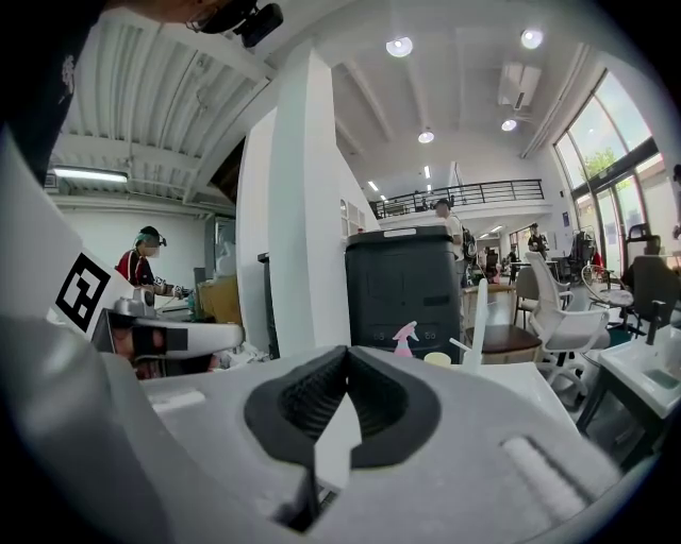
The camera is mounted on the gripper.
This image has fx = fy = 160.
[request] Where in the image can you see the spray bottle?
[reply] 404,338
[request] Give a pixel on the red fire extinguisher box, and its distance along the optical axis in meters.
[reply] The camera can't see the red fire extinguisher box from here.
